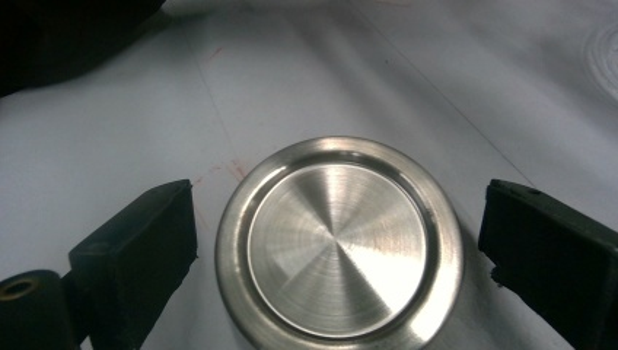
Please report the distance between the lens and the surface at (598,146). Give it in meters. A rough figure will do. Around 0.12 m
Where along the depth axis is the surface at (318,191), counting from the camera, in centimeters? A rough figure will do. Around 10 cm
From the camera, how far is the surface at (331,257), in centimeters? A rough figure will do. Around 9 cm
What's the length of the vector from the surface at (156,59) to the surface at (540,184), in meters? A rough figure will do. Around 0.19 m
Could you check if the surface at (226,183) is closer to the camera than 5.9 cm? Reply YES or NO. NO
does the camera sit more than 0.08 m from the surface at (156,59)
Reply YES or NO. YES
